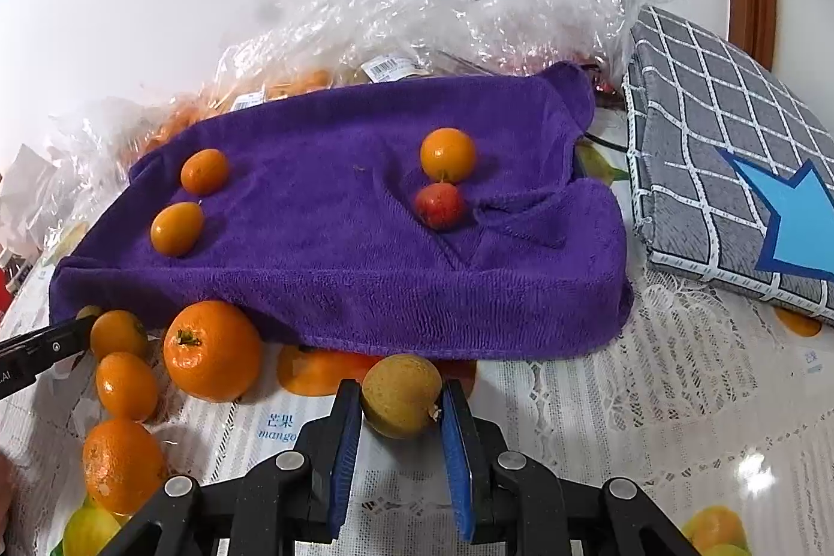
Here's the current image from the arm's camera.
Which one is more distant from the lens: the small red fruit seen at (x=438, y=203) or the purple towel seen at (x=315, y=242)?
the purple towel
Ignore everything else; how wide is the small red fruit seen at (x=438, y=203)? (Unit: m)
0.022 metres
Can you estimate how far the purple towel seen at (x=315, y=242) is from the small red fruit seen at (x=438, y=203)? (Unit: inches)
2.7 inches
